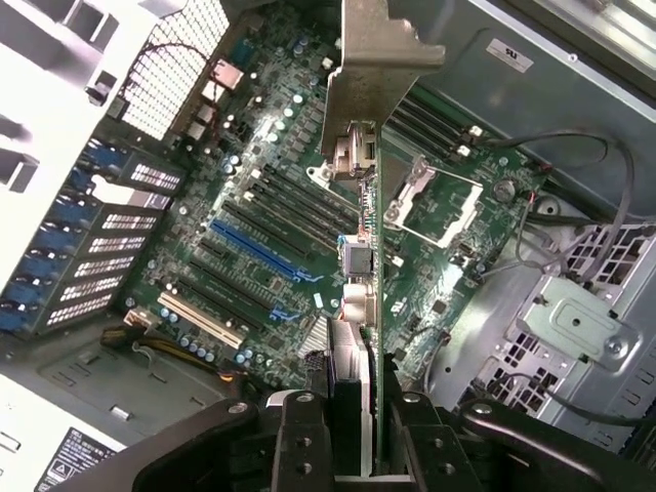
> From where this photo was taken, how far away is the spot at pixel 396,405, in mm?
107
> How far away does the CPU socket at 431,194 sit from the point where this was shot, in mm?
375
> Of the two, the spot at pixel 576,405 and the spot at pixel 71,133, which one is farther back?
spot at pixel 576,405
